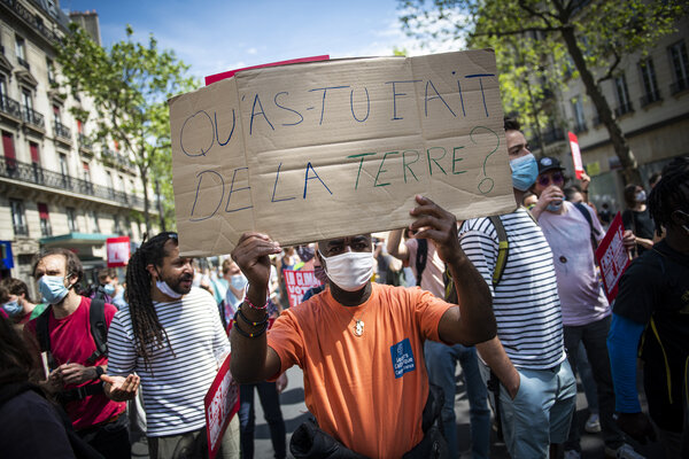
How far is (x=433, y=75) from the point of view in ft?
5.41

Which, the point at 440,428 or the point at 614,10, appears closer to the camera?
the point at 440,428

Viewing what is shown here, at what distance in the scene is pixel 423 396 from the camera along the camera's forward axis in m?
1.88

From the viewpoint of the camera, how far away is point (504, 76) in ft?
66.3

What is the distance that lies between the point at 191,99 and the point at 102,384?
2.46 m

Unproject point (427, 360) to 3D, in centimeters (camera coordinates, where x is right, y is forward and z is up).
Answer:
(75, 391, -119)

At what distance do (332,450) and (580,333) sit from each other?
9.53 feet

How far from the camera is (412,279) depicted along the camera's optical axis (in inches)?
272

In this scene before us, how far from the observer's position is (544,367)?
242 centimetres

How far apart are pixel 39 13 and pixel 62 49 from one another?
1261 centimetres

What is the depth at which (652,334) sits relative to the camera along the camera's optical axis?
223 cm

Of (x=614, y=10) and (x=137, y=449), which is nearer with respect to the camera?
(x=137, y=449)

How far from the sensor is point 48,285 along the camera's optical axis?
320 cm

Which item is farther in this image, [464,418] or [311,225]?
[464,418]

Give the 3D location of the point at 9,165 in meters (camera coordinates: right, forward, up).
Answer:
(-18.52, 23.91, 3.53)

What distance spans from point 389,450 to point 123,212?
41790mm

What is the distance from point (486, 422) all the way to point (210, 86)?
3350mm

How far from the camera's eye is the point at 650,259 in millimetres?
2215

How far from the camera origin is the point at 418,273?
14.8 feet

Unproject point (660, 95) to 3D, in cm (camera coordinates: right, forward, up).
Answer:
(1517, 2072, 642)

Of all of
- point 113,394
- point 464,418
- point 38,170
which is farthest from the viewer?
point 38,170

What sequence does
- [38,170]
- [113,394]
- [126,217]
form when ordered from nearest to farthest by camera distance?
[113,394], [38,170], [126,217]

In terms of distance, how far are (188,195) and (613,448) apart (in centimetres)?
387
